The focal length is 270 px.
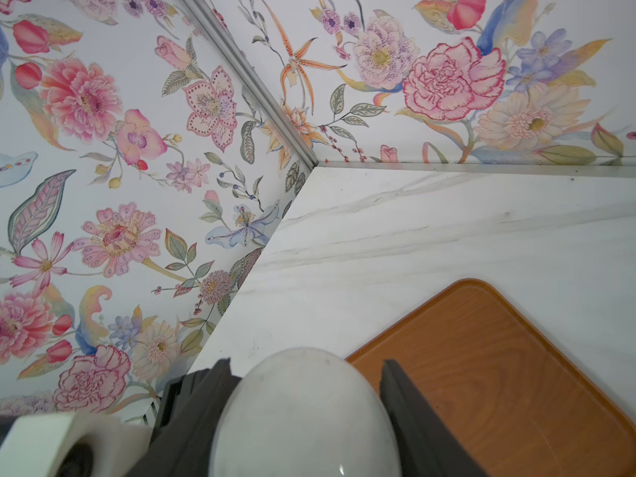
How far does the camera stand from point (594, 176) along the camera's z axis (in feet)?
1.293

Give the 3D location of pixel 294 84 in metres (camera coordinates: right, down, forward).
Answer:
(-0.057, -0.346, 0.625)

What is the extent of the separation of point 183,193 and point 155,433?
0.584 meters

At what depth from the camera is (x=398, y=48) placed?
42.7 centimetres

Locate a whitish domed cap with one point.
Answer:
[305, 412]

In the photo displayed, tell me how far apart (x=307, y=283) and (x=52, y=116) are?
56.2 centimetres

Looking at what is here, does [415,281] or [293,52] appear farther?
[293,52]

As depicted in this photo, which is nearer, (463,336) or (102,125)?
(463,336)

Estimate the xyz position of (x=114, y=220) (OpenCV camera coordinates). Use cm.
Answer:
(-43.5, -3.6, 54.8)

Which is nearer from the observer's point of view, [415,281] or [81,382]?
[415,281]

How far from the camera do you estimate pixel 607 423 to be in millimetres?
278

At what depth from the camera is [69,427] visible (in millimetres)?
79

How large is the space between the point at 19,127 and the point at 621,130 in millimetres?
917

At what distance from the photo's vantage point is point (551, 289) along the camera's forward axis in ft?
1.167

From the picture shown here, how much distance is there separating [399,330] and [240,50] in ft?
2.212

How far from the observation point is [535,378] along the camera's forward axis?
0.321 metres

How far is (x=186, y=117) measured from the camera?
606 millimetres

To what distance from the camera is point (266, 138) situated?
763mm
